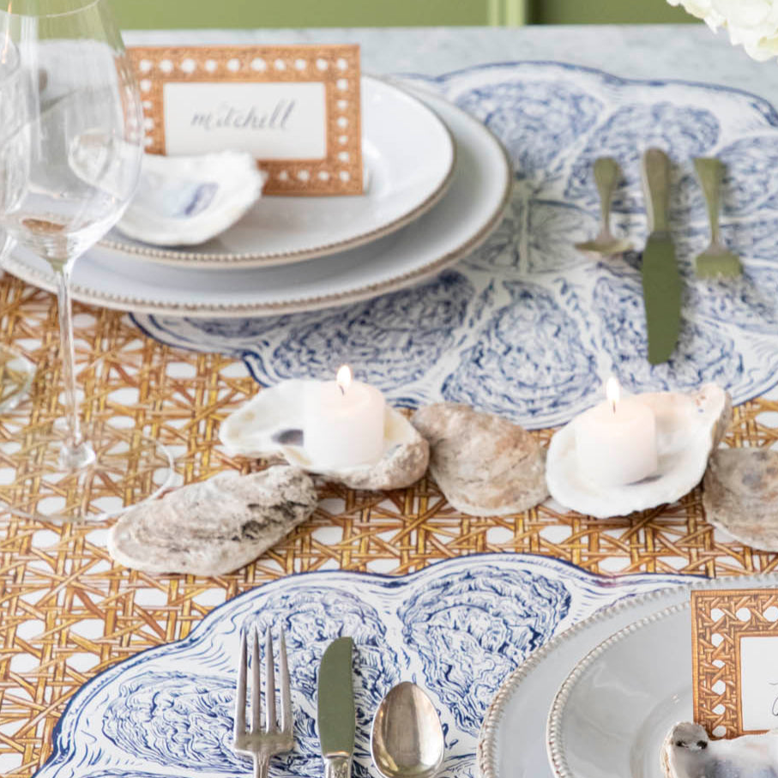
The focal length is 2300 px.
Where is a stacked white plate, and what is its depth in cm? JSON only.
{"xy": [320, 233], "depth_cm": 128.0}
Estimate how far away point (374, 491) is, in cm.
113.2
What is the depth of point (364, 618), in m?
1.05
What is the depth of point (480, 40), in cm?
157.1
